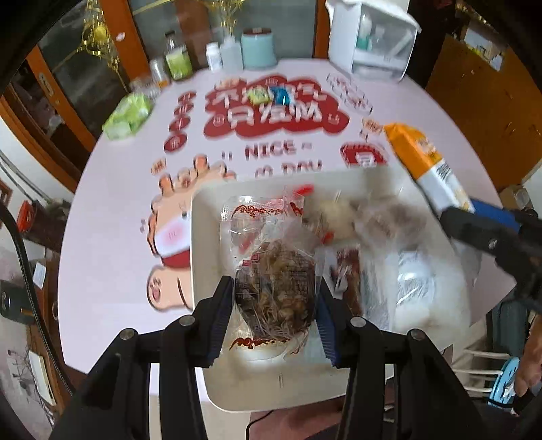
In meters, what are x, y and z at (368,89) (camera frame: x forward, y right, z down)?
(0.461, 0.293, -0.414)

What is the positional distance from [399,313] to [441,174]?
23.0cm

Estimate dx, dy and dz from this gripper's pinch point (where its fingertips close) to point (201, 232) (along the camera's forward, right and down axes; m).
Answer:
(0.096, -0.077, -0.032)

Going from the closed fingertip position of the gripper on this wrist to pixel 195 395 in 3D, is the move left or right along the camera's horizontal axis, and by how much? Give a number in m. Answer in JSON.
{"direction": "left", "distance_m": 0.021}

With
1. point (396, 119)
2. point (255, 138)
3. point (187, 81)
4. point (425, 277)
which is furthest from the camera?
point (187, 81)

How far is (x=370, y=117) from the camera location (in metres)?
0.401

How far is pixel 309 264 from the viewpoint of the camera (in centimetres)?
9.7

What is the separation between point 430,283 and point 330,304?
219mm

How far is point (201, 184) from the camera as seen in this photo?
332 millimetres

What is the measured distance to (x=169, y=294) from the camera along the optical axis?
10.34 inches

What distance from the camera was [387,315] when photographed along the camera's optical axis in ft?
0.608

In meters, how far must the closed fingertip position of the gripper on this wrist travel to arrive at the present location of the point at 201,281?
0.100

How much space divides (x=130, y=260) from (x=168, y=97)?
484mm

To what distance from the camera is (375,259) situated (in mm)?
212

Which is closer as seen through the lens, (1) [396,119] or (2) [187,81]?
(1) [396,119]

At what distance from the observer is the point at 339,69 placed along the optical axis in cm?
49.9

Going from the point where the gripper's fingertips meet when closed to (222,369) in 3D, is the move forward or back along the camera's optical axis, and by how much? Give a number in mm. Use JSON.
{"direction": "forward", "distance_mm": 58}

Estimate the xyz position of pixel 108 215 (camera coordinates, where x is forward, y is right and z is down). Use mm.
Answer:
(319, -316, -27)

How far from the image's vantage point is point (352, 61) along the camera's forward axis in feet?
1.361

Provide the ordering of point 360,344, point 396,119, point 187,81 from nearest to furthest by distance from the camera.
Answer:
1. point 360,344
2. point 396,119
3. point 187,81

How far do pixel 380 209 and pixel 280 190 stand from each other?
5.01 inches

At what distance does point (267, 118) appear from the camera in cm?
39.5

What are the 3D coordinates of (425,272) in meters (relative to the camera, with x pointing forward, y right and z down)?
(0.206, 0.198, 0.055)

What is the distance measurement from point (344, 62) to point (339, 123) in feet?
0.972

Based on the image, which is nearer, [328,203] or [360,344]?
[360,344]

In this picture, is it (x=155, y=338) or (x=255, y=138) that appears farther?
(x=255, y=138)

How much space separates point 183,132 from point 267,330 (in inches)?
17.16
